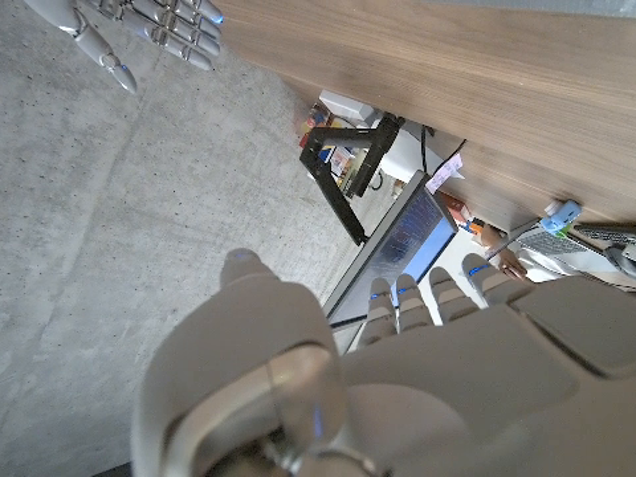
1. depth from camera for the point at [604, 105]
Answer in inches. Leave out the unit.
9.8
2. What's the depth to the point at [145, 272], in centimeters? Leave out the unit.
101.8
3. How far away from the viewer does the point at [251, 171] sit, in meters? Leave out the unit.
1.109
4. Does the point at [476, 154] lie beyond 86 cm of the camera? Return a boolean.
false
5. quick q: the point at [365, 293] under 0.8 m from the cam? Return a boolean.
true
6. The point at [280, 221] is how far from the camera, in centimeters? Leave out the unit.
130.7
